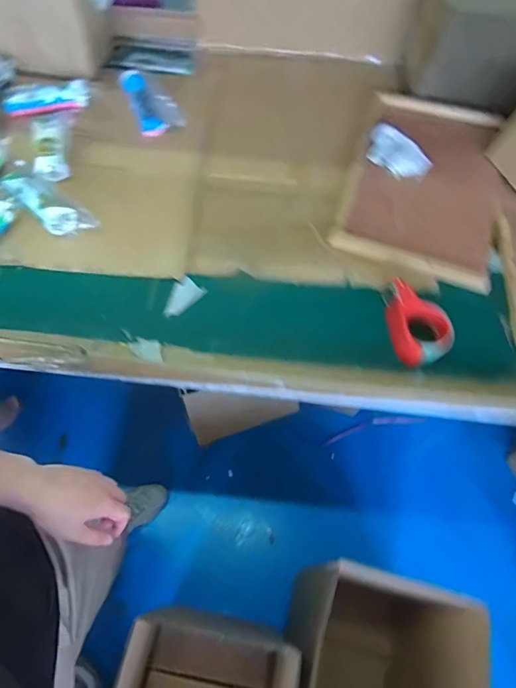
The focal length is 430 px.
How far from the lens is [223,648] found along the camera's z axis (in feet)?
3.129

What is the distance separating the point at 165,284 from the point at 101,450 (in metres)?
0.629

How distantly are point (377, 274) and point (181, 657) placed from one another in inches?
36.70

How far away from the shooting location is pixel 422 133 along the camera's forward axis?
944 mm

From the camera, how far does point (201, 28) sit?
998 millimetres

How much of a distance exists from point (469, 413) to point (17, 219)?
2.798ft

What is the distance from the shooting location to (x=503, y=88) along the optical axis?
3.534ft

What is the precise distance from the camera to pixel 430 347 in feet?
2.316

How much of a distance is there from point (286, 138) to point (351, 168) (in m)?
0.319

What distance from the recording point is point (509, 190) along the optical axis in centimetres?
88.9

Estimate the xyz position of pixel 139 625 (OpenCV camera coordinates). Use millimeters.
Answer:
(-204, 485, 736)

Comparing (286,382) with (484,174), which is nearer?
(286,382)

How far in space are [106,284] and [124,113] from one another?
426mm

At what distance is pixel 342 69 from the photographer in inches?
43.24

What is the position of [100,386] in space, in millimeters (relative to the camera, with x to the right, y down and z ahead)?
(-423, 113, 1149)

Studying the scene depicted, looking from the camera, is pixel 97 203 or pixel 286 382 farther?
pixel 97 203

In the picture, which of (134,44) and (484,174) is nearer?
(484,174)

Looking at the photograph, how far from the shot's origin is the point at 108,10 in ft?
3.341

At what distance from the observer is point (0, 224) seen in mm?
757

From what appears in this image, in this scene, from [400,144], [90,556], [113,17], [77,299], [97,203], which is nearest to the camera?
[90,556]

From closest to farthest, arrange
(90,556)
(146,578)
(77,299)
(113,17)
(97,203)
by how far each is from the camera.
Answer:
(90,556) → (77,299) → (97,203) → (113,17) → (146,578)

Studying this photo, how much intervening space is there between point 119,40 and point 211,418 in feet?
3.253

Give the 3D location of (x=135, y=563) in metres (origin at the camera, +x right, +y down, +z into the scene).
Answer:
(-0.345, 0.620, 1.205)
